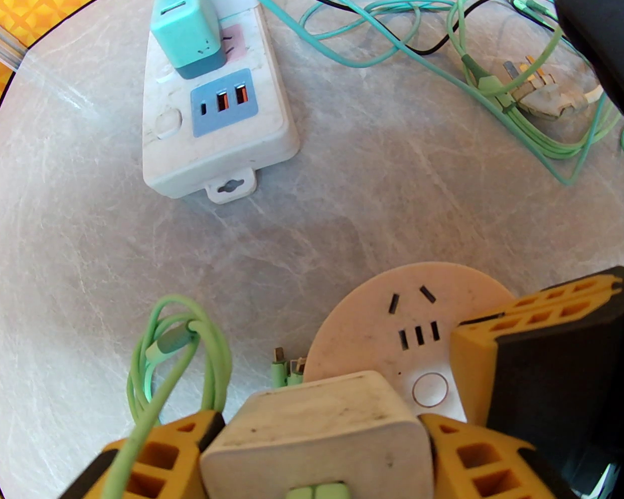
Query: Let me check the distance from the point at [216, 274] to the point at [363, 460]. I need it in inches.
Result: In the real scene, the point at [216, 274] and the point at [363, 460] are separated by 4.9in, point to point.
Query: The point at [70, 168] vs the point at [363, 460]: how much deeper into the scene is the first? I need it in inches.
Result: Depth-wise, the point at [70, 168] exceeds the point at [363, 460] by 5.5in.
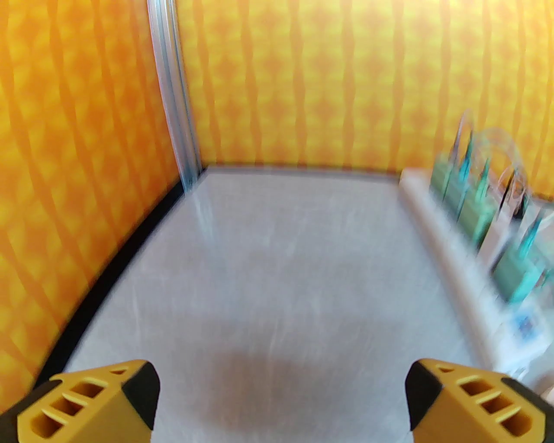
Query: Let me check the distance from the point at [230, 349] to the point at [162, 425]. I need it in inches.
Result: In the real scene, the point at [230, 349] and the point at [162, 425] are separated by 3.6in, point to point.
Query: The point at [170, 112] vs the point at [206, 310]: how much deeper into the scene is the first? I need it in inches.
Result: Depth-wise, the point at [170, 112] exceeds the point at [206, 310] by 7.0in.
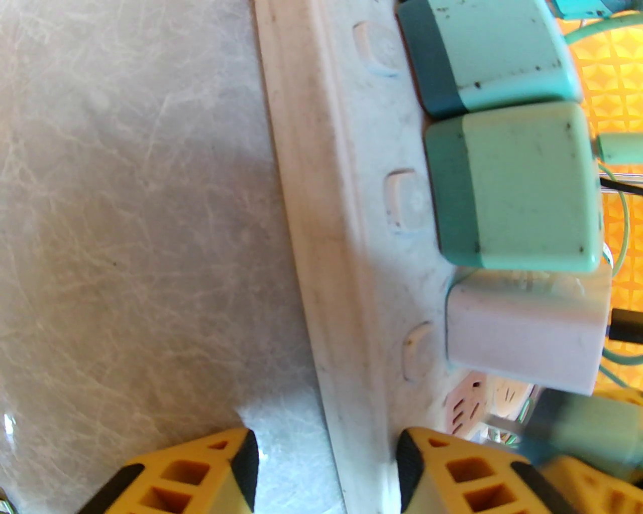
Query: Let me check the distance from the point at [324, 213] to the point at [161, 360]. I need it in inches.
Result: In the real scene, the point at [324, 213] and the point at [161, 360] are separated by 2.1in, point to point.
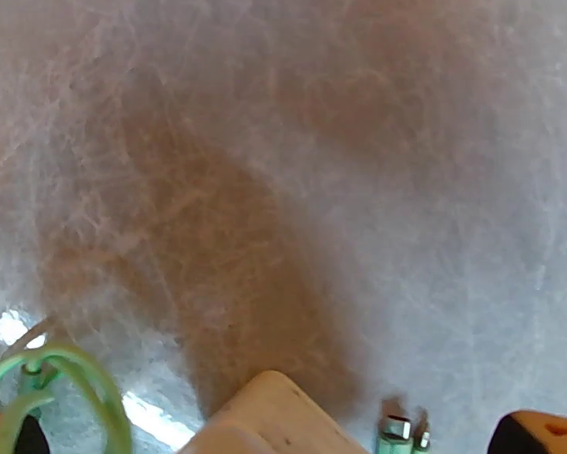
Query: Let me check the distance from the point at [187, 396] to the point at [436, 137]. I need it in inches.
Result: In the real scene, the point at [187, 396] and the point at [436, 137] are separated by 4.1in, point to point.
